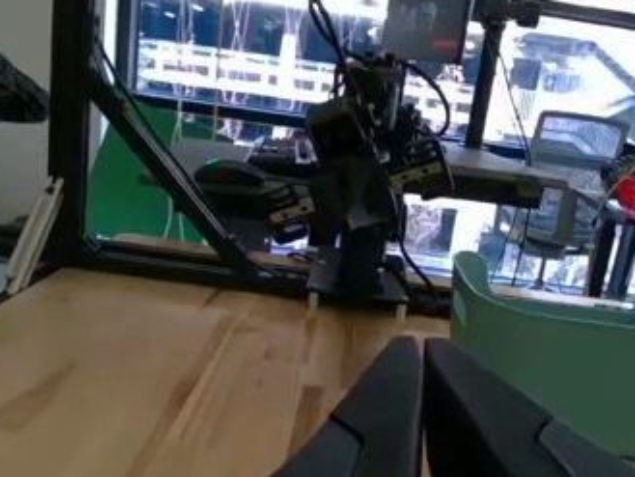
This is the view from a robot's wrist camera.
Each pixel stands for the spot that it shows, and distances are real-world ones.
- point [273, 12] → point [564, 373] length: 3.36 m.
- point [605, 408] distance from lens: 0.46 m.
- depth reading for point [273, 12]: 3.50 m.
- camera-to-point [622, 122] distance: 3.12 m.
